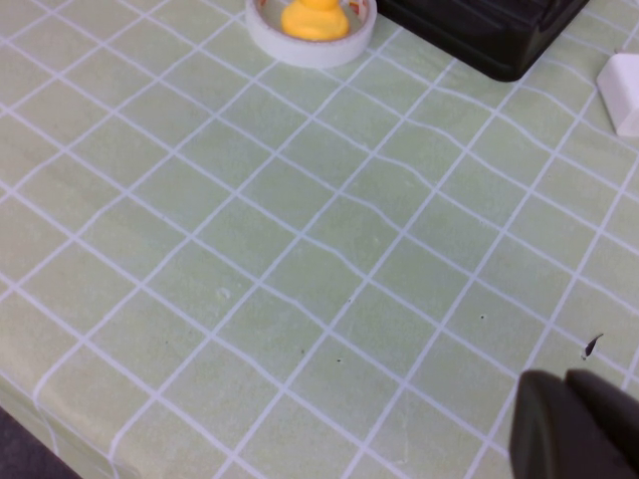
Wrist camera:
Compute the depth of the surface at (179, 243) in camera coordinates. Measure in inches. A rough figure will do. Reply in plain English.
Relative to the camera, the surface at (179, 243) sits at a depth of 13 inches.
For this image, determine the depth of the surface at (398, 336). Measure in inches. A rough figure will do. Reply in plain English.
The picture puts the surface at (398, 336) at a depth of 13 inches.
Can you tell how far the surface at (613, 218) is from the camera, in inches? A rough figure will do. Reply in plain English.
The camera sees the surface at (613, 218) at a depth of 15 inches.
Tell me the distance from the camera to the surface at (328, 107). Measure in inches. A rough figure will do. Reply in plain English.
The surface at (328, 107) lies at roughly 16 inches from the camera.
